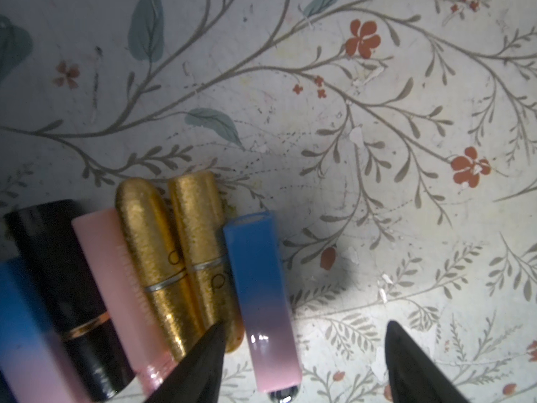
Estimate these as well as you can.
[request] The gold glitter lipstick seen at (195, 196) — how much sideways and how much up or down to line up, in centimetres? Round it.
[reply] 4 centimeters to the left and 5 centimeters up.
[request] What's the depth of the gold glitter lipstick seen at (195, 196) in this frame, in centimetres? Round it.
[reply] Around 9 centimeters.
